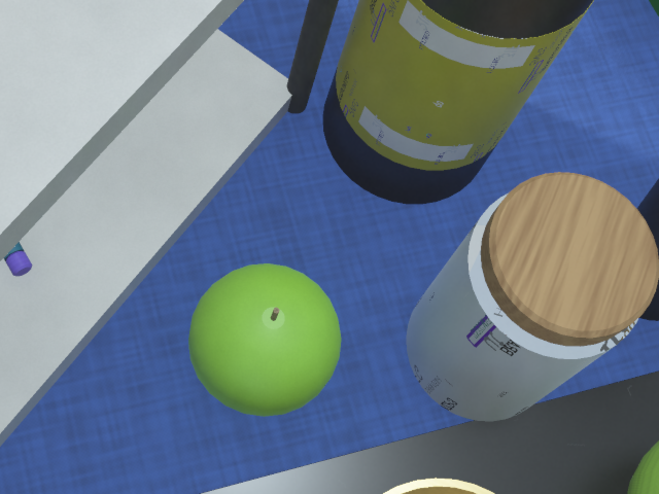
### From where this photo was taken, how far away is the surface at [582, 210]? Give it in centimetres. No need to be exact.
43 cm

### The surface at [574, 109] or the jar near [532, 295]: which one is nearer the camera?
The jar near [532, 295]

### is the surface at [117, 130] nearer to camera compared to the surface at [45, 226]
Yes

### I'd like the distance from the camera to the surface at [431, 377]. Give it in centimetres. No need to be exact.
51 cm

### Depth reading at the surface at [60, 309]? Give it in centimetres. No need to be exact.
50 cm

### How far is the jar near [532, 295] located from the surface at [60, 309]? Give it in centimetres. No need to be exact.
21 cm

### Is distance camera to the surface at [307, 83] smaller than 36 cm?
No

